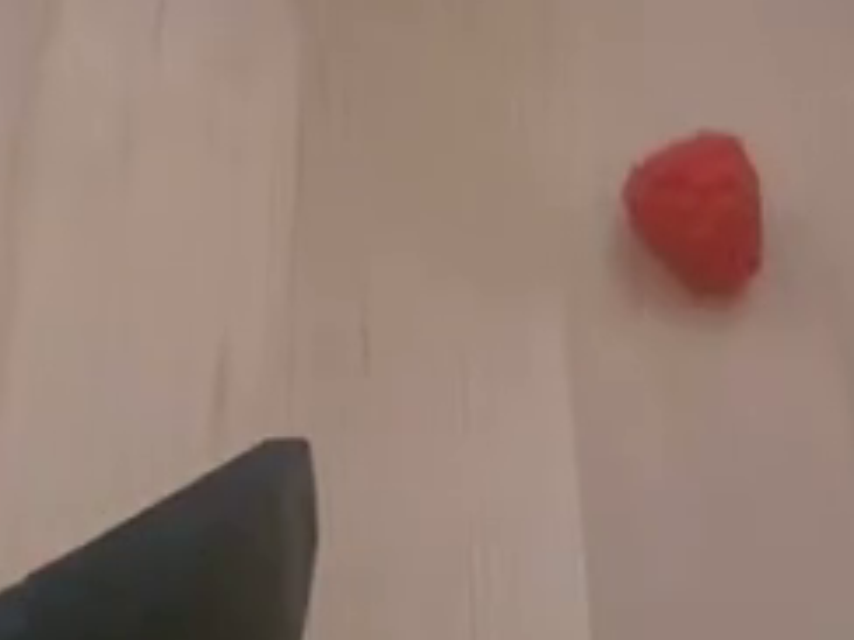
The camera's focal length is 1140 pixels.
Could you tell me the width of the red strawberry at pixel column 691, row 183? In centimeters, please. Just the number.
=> 2.3
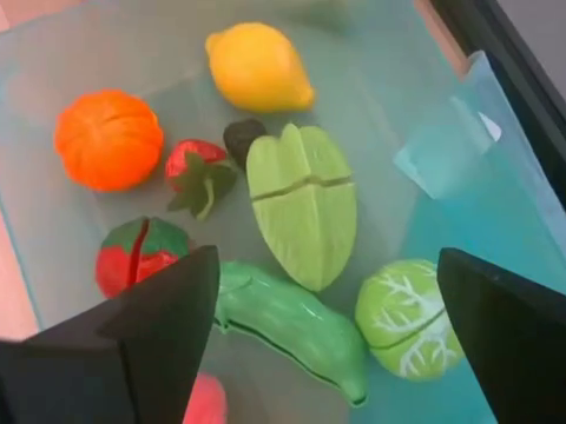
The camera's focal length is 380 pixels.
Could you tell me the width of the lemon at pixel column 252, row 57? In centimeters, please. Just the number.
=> 4.6
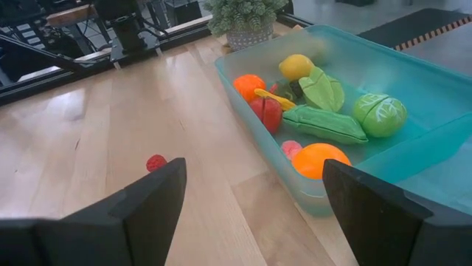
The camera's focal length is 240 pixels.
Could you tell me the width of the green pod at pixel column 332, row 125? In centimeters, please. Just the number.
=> 3.0
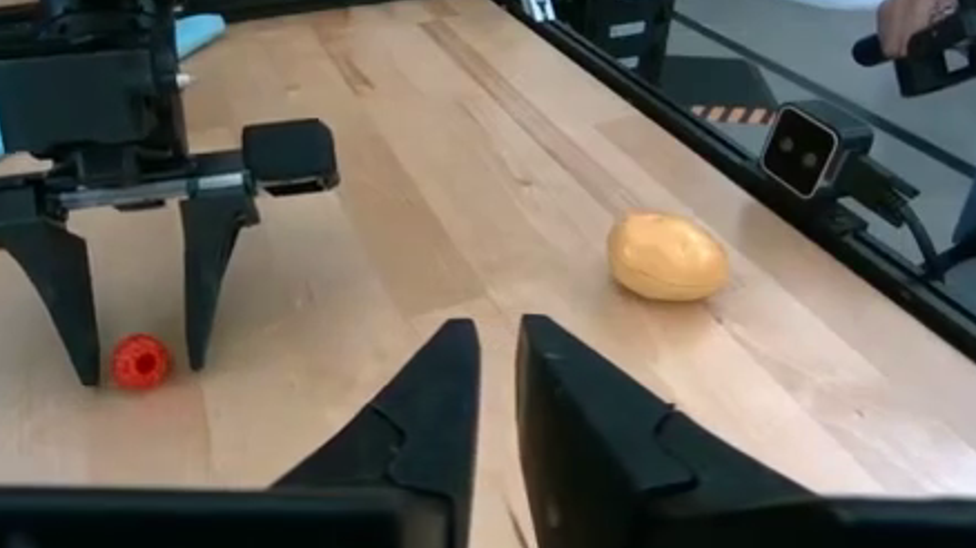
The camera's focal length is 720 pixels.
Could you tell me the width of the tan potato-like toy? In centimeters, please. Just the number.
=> 5.5
